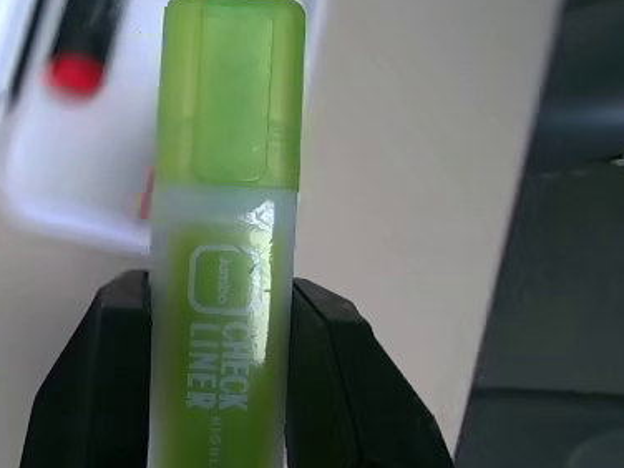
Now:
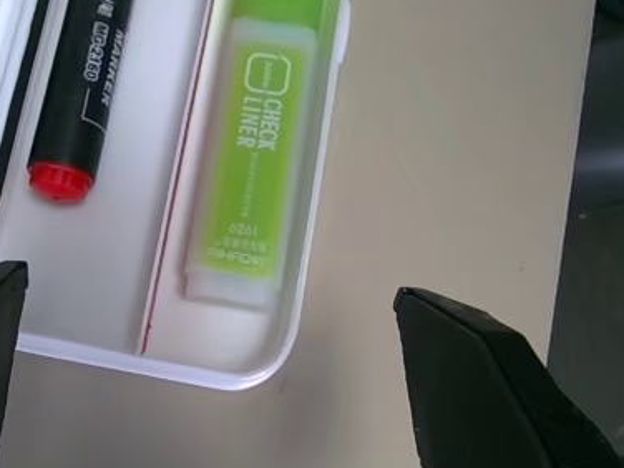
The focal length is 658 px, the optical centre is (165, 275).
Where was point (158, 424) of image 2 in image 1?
hidden
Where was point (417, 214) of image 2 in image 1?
[385, 125]
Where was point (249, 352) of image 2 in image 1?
hidden
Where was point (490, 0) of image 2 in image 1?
out of view
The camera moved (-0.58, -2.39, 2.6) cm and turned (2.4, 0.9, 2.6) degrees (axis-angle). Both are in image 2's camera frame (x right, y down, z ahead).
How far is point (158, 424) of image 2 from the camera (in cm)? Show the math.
Same point in image 1: hidden, so can't triangulate
Depth by eye ~ 16.4 cm
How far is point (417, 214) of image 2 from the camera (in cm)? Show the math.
Same point in image 1: (385, 125)
Lens distortion: small
With the camera's turn undone = (385, 125) rotated by (-2.4, -0.9, -2.6) degrees = (365, 145)
Disparity in y = 145 - 214 = -69 px
Pixels from centre = 145 - 275 = -130 px
Depth = (focal length * move down - pixels from centre * move ahead) / disparity = (658 * (-2.39) - (-130) * 2.6) / (-69) = (-1572.62 - (-338)) / (-69) = -1234.62 / (-69) = 17.9 cm
